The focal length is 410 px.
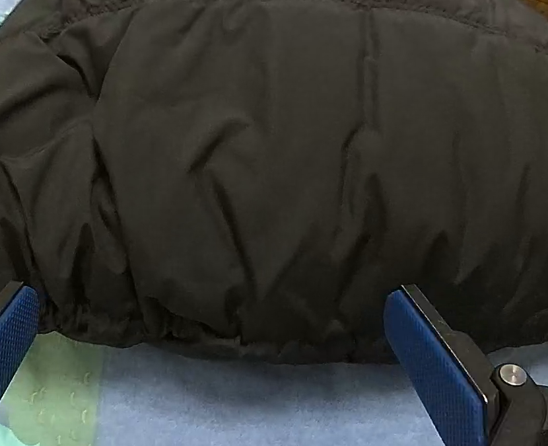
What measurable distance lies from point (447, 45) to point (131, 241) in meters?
0.174

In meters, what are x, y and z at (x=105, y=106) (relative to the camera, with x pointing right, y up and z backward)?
(-0.072, 0.049, -0.159)

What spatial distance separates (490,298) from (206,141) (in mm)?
147

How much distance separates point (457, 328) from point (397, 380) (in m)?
0.065

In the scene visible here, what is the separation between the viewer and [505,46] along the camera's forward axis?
0.605 feet

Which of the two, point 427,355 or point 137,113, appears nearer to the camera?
point 427,355

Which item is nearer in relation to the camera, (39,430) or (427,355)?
(427,355)

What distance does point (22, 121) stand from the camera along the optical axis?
15.6cm

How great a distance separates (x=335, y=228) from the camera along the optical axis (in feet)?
0.516

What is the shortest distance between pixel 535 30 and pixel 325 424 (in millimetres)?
271

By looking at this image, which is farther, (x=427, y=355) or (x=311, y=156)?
(x=311, y=156)

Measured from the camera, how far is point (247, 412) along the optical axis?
0.689 ft

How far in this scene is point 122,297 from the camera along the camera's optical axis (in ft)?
0.532

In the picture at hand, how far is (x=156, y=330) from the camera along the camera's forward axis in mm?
172

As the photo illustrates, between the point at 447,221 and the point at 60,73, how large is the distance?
0.625 ft

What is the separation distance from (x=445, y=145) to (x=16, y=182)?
182 mm

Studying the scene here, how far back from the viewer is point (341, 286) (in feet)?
0.535

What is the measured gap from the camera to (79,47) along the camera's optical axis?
177mm

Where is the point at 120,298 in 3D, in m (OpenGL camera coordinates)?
(-0.063, -0.033, -0.162)

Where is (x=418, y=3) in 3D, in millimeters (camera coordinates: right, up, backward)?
(85, 116, -192)

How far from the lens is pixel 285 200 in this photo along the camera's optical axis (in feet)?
0.511
